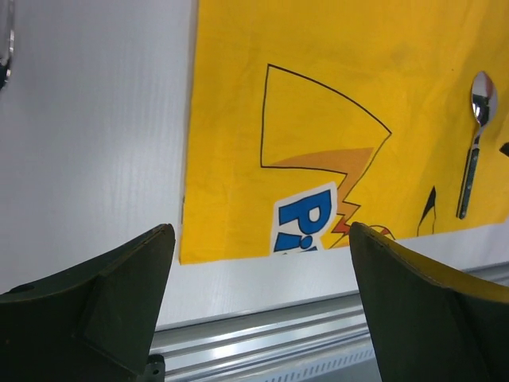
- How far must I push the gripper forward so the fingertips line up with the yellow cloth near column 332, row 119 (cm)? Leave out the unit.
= 16.8
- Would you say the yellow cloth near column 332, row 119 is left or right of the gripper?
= right
